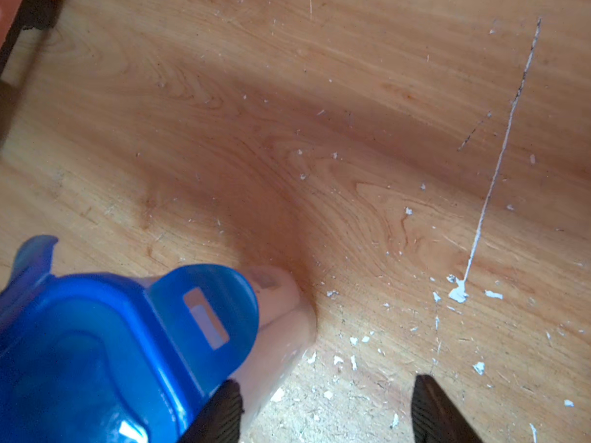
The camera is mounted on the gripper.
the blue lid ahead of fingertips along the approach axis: 1 centimetre
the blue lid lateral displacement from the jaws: 7 centimetres left
